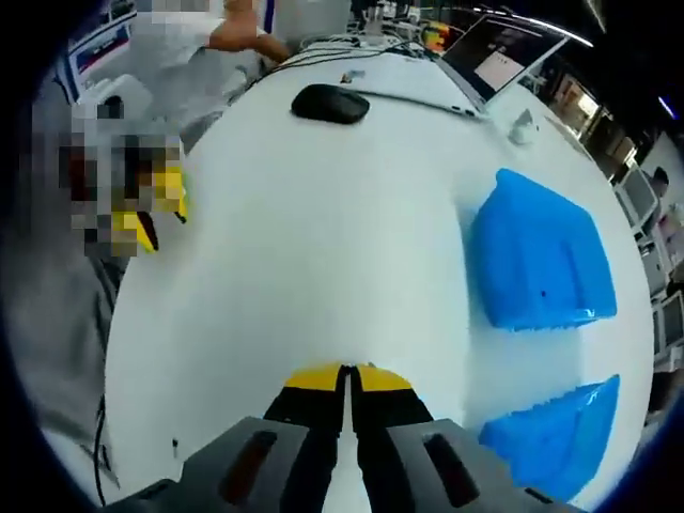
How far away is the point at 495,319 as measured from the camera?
0.14 meters

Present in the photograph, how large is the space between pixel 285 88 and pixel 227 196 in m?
0.26

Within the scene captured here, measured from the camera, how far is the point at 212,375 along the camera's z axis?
116mm

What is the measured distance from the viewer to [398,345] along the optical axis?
0.13 m

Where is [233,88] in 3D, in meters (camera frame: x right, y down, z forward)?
(-0.309, -0.460, 0.418)

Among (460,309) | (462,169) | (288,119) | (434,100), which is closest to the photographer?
(460,309)

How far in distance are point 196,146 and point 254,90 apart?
17.6 cm

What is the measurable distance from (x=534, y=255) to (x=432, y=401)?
0.12 metres

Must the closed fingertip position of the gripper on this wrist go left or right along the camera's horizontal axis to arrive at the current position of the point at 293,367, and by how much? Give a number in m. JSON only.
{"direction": "left", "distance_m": 0.045}

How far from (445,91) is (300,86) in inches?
10.23

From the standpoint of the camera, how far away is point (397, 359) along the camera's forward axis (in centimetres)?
13.0

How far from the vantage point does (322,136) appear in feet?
0.73

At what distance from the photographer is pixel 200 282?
14.4 cm

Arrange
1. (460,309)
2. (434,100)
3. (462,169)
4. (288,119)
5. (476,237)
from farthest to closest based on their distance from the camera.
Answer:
(434,100) → (288,119) → (462,169) → (476,237) → (460,309)

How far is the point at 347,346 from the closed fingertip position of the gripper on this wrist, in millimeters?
12

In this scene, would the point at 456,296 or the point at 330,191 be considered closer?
the point at 456,296

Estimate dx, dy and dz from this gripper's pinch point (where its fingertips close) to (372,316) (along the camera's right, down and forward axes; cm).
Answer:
(0.4, -1.8, 1.4)

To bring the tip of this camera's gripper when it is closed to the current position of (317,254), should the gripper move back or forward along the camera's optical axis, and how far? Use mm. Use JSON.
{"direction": "forward", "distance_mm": 31}

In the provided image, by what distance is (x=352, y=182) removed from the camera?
0.19 metres

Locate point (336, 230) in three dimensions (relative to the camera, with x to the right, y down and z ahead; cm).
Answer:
(-0.9, -2.1, 16.8)

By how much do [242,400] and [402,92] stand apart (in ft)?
1.39

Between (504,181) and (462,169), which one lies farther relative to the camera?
(462,169)

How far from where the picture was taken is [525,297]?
0.10 meters

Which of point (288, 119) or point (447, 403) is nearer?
point (447, 403)

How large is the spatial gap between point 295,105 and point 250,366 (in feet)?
0.92

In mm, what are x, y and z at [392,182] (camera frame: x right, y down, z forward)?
(41, -70, 195)

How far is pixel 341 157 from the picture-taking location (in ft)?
0.68
